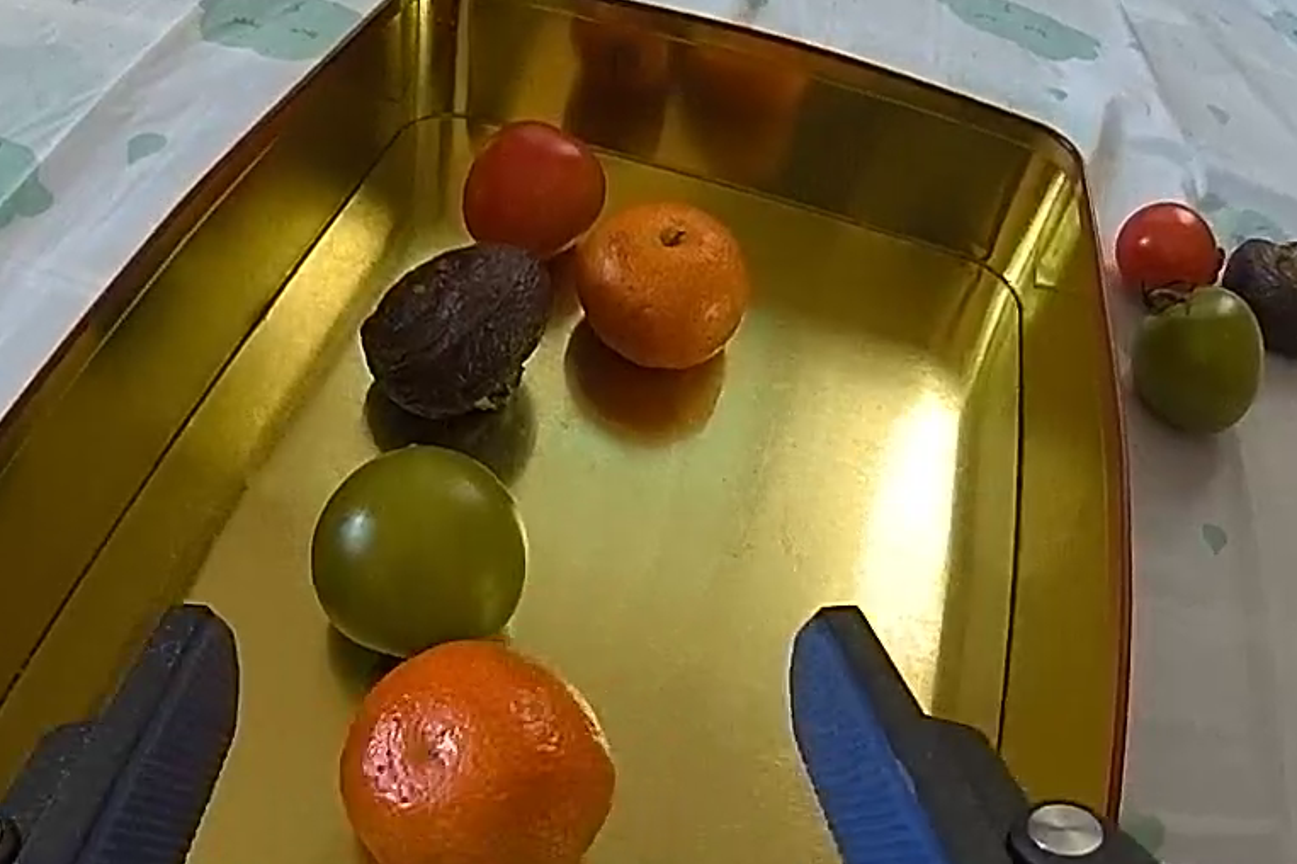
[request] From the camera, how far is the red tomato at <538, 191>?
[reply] roughly 237mm
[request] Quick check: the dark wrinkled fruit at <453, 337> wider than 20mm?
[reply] yes
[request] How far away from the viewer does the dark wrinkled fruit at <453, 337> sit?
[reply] roughly 199mm
